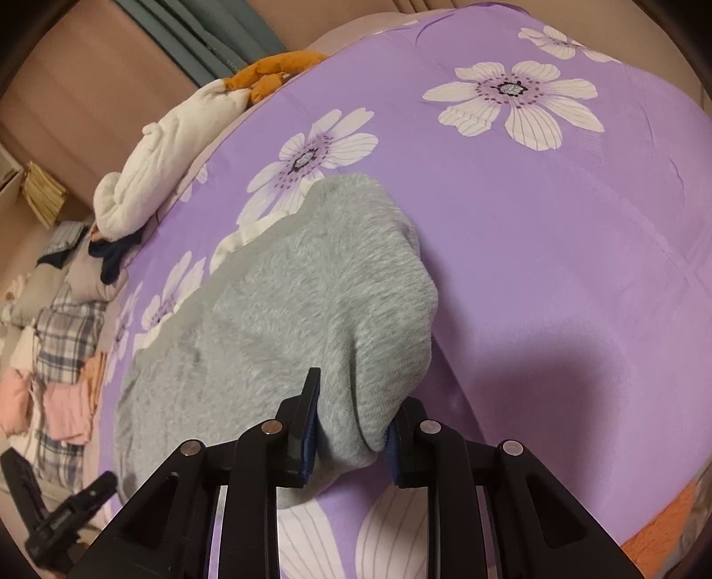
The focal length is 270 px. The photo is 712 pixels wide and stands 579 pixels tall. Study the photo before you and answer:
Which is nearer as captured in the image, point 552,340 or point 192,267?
point 552,340

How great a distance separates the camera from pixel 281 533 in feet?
0.404

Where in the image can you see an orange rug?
[658, 530]

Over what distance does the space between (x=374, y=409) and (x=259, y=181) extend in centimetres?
40.5

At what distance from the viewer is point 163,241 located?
0.553 meters

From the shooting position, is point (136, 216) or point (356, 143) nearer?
point (356, 143)

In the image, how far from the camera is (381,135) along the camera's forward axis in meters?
0.269

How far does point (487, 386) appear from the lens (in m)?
0.118

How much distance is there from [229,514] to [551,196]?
0.731ft

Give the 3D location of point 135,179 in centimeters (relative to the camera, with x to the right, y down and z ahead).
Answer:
(-53.3, -30.7, 45.5)

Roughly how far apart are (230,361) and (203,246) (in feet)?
0.910

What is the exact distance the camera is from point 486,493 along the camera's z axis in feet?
0.203

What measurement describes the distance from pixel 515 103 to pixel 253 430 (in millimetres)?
344

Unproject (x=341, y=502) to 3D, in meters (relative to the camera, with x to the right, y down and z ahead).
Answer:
(-0.007, 0.106, 0.121)

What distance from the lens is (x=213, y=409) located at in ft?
0.572

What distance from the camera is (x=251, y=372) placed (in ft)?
0.561

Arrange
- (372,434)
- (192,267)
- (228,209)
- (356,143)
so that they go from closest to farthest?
(372,434), (356,143), (192,267), (228,209)

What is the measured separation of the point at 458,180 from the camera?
0.185 metres
